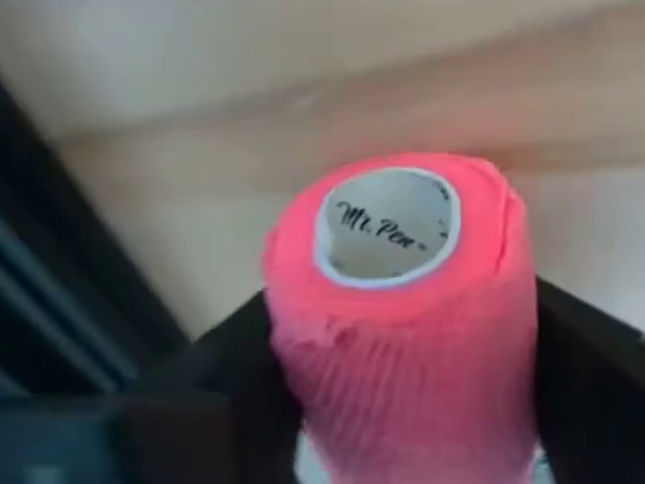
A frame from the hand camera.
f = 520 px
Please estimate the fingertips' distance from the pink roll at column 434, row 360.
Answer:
I'd put it at 3.9 cm.
